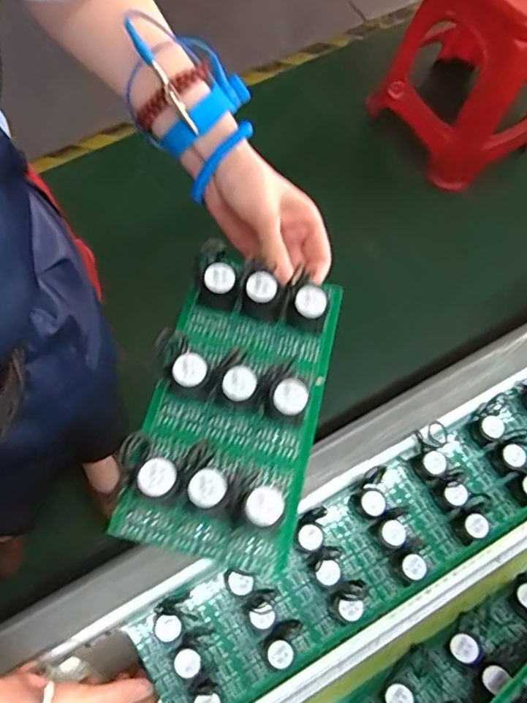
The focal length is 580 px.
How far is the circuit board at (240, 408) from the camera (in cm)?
36.5
